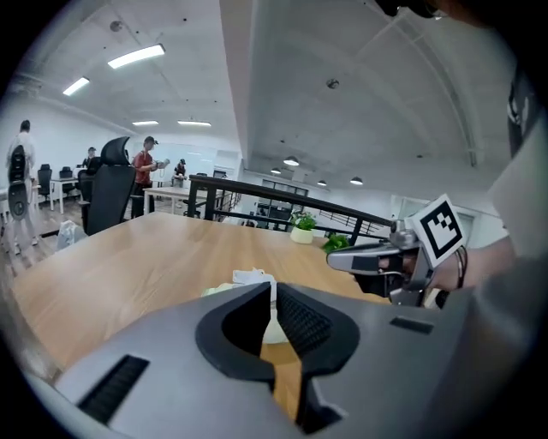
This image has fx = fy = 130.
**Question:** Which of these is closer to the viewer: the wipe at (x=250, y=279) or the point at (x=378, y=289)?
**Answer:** The point at (x=378, y=289)

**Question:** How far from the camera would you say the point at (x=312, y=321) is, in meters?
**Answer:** 0.06 metres

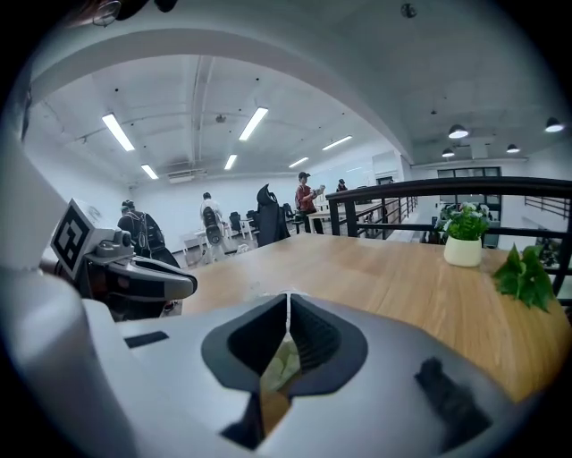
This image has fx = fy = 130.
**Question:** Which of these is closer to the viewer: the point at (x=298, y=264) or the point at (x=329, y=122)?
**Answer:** The point at (x=298, y=264)

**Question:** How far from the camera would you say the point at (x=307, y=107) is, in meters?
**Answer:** 3.00 metres

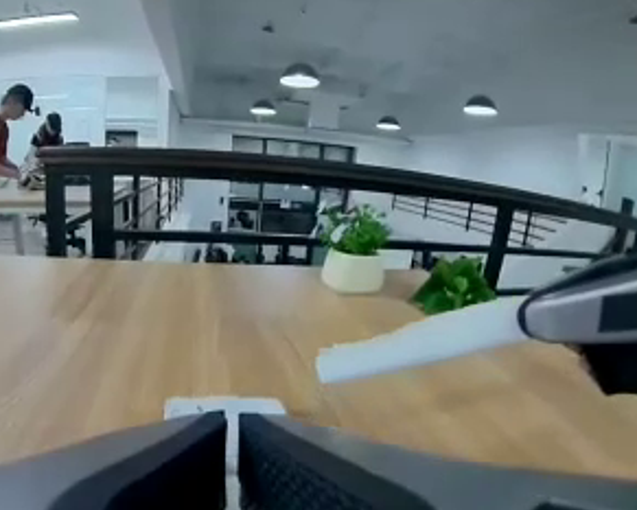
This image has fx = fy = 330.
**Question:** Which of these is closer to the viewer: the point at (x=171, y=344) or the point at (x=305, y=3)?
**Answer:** The point at (x=171, y=344)

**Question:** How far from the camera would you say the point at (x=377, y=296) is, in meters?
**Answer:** 0.68 metres

